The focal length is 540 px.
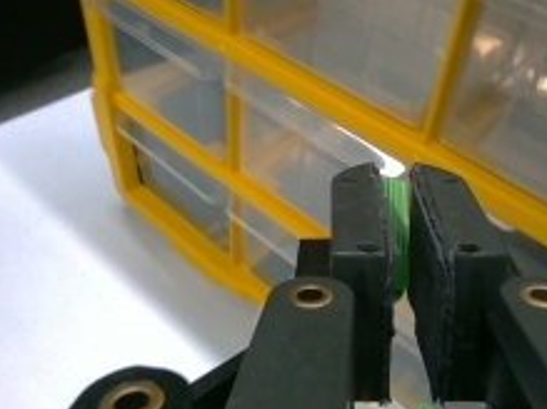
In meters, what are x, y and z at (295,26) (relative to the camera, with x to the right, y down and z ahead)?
(0.011, -0.083, 0.249)

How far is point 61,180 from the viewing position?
508 mm

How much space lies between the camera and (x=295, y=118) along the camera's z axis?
26.9 cm

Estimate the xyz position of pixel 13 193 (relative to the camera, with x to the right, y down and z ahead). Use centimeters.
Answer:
(-21.9, -1.1, 49.7)

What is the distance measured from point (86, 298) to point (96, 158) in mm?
156

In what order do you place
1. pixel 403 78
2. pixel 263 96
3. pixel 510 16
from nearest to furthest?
pixel 510 16
pixel 403 78
pixel 263 96

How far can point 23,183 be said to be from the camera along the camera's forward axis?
505mm

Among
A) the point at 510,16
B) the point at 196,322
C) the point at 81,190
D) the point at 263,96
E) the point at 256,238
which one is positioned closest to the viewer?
the point at 510,16

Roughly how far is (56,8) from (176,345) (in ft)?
3.674

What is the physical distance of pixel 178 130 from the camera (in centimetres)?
37.2

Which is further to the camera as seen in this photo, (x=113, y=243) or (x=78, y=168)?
(x=78, y=168)

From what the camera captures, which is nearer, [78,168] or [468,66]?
[468,66]

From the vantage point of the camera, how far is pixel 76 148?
537mm

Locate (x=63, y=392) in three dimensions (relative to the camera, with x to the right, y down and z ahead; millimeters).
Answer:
(-132, 120, 374)

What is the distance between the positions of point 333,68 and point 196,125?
0.132 meters

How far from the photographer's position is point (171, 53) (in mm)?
310

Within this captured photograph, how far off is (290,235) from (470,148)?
0.458 feet

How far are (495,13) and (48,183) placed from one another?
1.410 ft

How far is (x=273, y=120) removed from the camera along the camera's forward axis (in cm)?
29.3

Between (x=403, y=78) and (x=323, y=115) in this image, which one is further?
(x=323, y=115)

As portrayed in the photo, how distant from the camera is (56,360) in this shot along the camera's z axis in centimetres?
38.9

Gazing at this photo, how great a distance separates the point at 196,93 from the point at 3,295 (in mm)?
218

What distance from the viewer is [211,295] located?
426 mm
